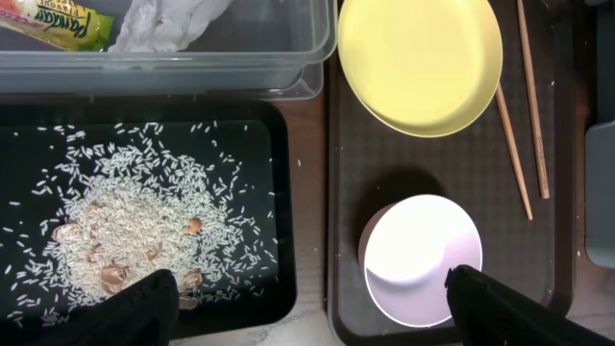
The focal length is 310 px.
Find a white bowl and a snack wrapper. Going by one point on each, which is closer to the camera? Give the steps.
White bowl: pixel (419, 236), depth ≈ 32.4 cm
Snack wrapper: pixel (59, 22), depth ≈ 24.4 cm
Compare the depths: 24.4 < 32.4
Closer: snack wrapper
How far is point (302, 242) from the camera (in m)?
0.304
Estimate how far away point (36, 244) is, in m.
0.252
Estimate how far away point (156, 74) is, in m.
0.223
